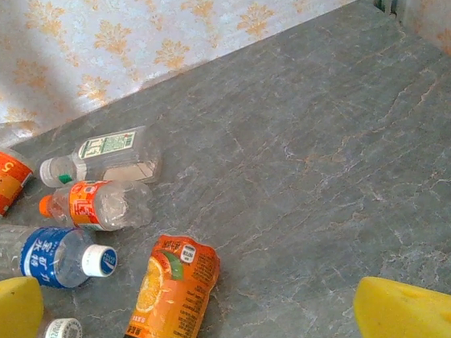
Question: Along the hand's own axes, what displacement gets it to the orange juice bottle at 170,306?
A. 2.1 cm to the left, 12.7 cm up and 10.6 cm forward B. 2.1 cm to the left, 12.7 cm down and 10.6 cm forward C. 2.1 cm to the right, 12.7 cm up and 10.6 cm forward D. 2.1 cm to the right, 12.7 cm down and 10.6 cm forward
Answer: B

Question: need to line the fingers up with the blue-labelled bottle at 49,253, which way, left or right?
A. right B. left
Answer: B

Question: After a 9.3 cm push forward along its pointing axis, is the end effector still shy of the blue-labelled bottle at 49,253?
A. Yes B. No
Answer: A

Question: What's the horizontal offset of the green-and-white label from the tool tip in this view?
A. 10.5 cm to the right B. 10.5 cm to the left
Answer: B

Question: What is the forward (approach-axis) distance from the jaw tips to the green-and-white label?
A. 29.2 cm B. 41.9 cm
Answer: A

